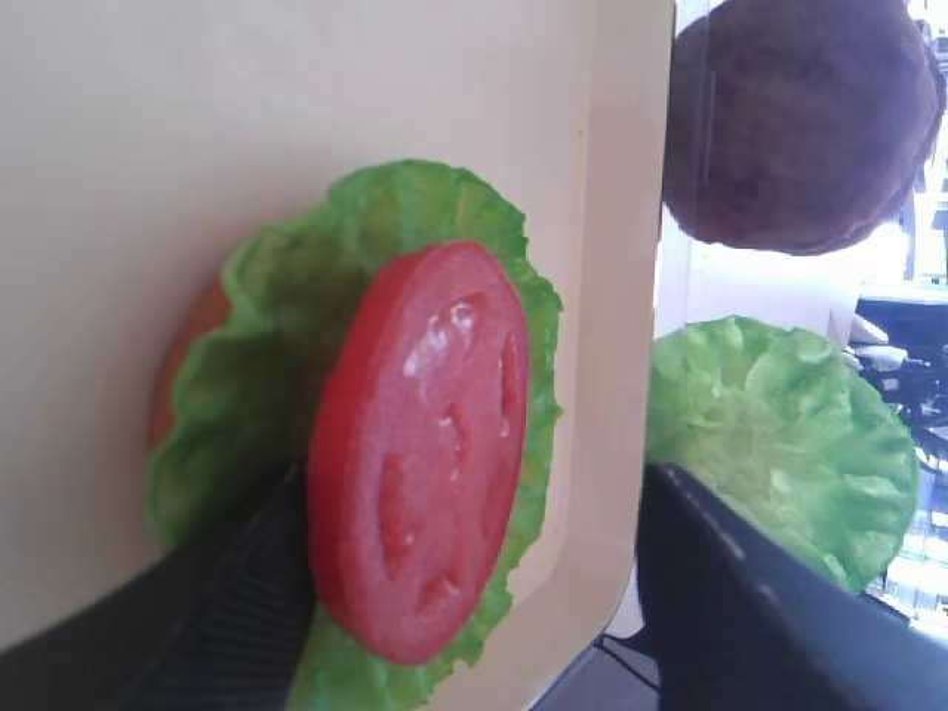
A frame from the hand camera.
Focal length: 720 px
Relative move from jaws to the tomato slice? No need to be exact. Write numbers in words.
Answer: One centimetre left, one centimetre up, zero centimetres back.
